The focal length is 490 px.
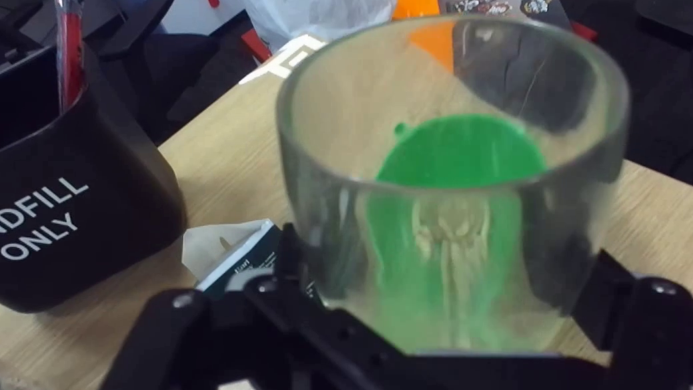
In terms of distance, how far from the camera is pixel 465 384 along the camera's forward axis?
0.284ft

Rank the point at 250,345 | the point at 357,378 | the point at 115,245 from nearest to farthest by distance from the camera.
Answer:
the point at 357,378 < the point at 250,345 < the point at 115,245

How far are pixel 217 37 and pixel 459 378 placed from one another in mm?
2307

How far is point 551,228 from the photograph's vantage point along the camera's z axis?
0.109 meters

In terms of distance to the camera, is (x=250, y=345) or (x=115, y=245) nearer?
(x=250, y=345)

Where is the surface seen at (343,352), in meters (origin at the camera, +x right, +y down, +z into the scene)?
(0.000, 0.028, 0.087)

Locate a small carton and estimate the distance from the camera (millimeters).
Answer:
(248, 255), 337 millimeters

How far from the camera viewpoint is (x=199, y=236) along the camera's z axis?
14.47 inches

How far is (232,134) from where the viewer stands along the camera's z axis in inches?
20.76

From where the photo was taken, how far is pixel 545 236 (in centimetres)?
11.0

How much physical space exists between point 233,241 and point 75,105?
139mm

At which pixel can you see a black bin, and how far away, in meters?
(107, 222), 0.389 meters

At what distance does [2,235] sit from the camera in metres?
0.353

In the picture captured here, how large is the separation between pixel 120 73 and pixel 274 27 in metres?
0.645

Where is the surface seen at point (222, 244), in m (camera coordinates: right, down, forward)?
(-0.093, 0.037, 0.366)

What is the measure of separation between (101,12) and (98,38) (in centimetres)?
12.8

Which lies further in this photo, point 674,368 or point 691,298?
point 691,298

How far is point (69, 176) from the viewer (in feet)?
1.126

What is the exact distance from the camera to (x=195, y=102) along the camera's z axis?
190.9 cm

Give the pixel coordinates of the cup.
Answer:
[454, 210]
